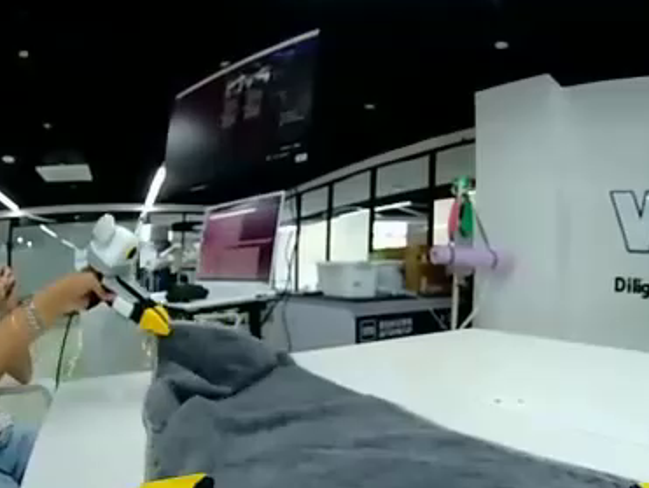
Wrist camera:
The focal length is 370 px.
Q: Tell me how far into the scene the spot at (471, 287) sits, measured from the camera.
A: Its depth is about 2790 millimetres.
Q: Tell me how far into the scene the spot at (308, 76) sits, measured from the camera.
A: Its depth is about 799 millimetres.
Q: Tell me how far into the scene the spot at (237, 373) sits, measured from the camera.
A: Its depth is about 497 millimetres.
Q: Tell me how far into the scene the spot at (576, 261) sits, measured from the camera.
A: Its depth is about 2186 millimetres.
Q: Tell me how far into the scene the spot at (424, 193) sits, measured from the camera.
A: Its depth is about 4203 millimetres.
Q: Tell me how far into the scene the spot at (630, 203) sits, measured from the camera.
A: Its depth is about 1893 millimetres.
